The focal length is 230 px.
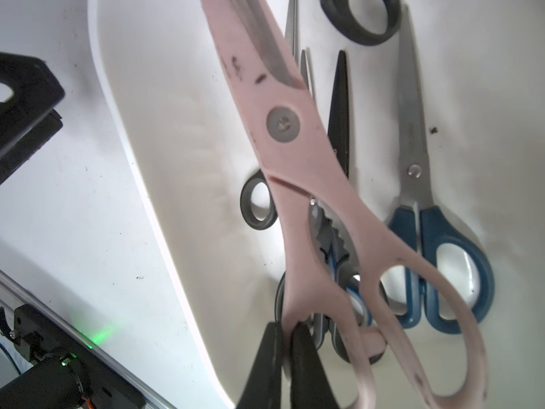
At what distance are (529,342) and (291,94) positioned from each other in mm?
185

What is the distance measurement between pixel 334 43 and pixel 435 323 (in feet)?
0.53

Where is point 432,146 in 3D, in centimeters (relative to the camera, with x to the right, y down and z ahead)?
(8.8, -3.0, 12.1)

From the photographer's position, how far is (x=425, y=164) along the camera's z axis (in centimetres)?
12.3

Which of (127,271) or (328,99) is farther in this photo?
(127,271)

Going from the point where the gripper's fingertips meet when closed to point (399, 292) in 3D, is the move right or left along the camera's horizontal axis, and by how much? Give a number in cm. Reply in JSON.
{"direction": "right", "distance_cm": 7.6}

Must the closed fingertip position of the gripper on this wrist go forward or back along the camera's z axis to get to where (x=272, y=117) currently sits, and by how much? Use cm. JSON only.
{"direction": "back", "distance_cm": 2.2}

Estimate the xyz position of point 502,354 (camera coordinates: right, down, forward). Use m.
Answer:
(0.138, 0.084, 0.131)

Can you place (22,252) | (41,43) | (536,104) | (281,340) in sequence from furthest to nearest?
(22,252) → (41,43) → (536,104) → (281,340)

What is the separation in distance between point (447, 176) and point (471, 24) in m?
0.07

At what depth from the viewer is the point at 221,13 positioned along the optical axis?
0.07 m

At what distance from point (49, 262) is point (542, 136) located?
1.394ft

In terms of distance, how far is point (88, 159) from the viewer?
8.41 inches

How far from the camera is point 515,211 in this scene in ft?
0.38

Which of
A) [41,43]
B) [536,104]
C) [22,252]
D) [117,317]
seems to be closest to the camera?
[536,104]

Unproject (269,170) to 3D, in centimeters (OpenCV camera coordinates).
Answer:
(-0.1, -1.0, 7.4)

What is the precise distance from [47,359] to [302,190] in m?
0.34

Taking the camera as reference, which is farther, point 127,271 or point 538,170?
point 127,271

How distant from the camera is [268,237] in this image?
0.17m

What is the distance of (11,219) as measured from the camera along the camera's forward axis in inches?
10.81

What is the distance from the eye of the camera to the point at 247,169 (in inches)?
6.32

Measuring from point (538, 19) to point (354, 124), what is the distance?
0.09 metres

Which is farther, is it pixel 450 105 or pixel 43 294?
pixel 43 294

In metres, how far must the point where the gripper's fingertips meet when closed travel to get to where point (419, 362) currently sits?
0.05

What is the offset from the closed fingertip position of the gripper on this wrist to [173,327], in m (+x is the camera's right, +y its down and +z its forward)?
(-0.099, 0.059, 0.128)

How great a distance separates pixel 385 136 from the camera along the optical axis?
128 millimetres

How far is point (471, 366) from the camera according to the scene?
79mm
